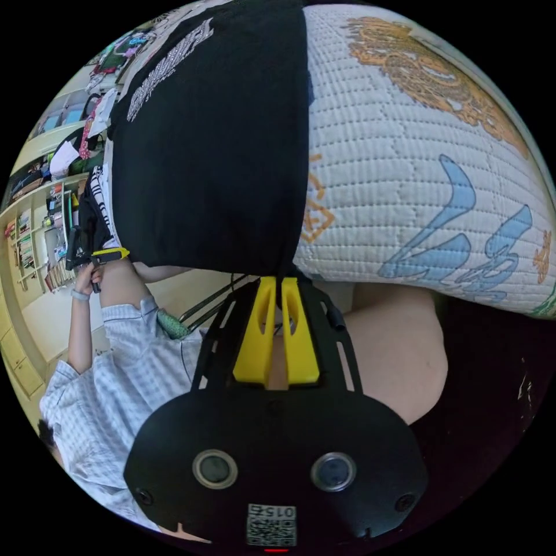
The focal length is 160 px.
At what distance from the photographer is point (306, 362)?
0.208ft

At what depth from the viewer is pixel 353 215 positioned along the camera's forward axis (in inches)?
3.31

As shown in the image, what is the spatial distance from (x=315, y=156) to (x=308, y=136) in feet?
0.04

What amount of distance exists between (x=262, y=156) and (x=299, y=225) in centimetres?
5.2

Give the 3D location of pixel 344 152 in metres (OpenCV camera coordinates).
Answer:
(0.037, -0.070, 0.068)

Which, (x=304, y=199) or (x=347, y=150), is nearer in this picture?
(x=347, y=150)

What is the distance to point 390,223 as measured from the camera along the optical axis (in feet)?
0.25

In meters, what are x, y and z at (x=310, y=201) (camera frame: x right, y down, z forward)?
(0.021, -0.049, 0.092)

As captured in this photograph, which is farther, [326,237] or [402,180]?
[326,237]

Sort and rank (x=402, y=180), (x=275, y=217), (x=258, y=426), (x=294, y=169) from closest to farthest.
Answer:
(x=258, y=426), (x=402, y=180), (x=294, y=169), (x=275, y=217)

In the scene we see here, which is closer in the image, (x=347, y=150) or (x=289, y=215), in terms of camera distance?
(x=347, y=150)

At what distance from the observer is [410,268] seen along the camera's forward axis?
82 millimetres

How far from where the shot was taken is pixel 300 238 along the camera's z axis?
0.11 m

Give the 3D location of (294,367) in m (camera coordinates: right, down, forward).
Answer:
(0.008, 0.036, 0.062)

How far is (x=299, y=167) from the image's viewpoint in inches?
3.24

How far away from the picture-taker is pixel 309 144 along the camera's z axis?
0.07 meters

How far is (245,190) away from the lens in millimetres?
102

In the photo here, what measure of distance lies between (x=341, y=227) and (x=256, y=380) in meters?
0.09

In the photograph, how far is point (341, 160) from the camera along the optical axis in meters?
0.07

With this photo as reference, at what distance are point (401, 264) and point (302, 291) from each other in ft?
0.22

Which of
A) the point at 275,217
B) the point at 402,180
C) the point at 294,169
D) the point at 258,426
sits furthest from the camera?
the point at 275,217

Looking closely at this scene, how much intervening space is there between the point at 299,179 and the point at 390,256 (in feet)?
0.24
